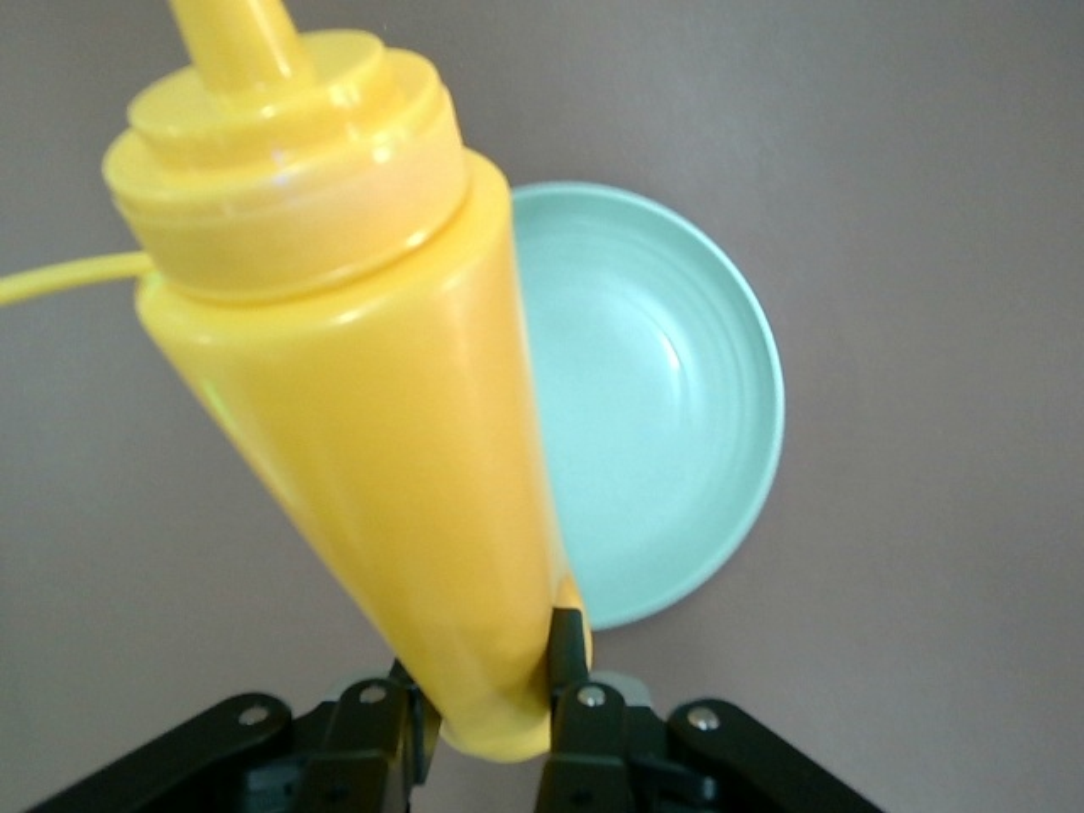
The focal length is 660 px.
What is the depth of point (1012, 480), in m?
0.28
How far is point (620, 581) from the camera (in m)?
0.30
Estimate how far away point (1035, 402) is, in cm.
28.0
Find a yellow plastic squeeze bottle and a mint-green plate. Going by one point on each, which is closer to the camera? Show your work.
Yellow plastic squeeze bottle: pixel (329, 295), depth ≈ 6.3 cm
Mint-green plate: pixel (652, 348), depth ≈ 30.7 cm
Comparison: 6.3 < 30.7
Closer to the camera: yellow plastic squeeze bottle
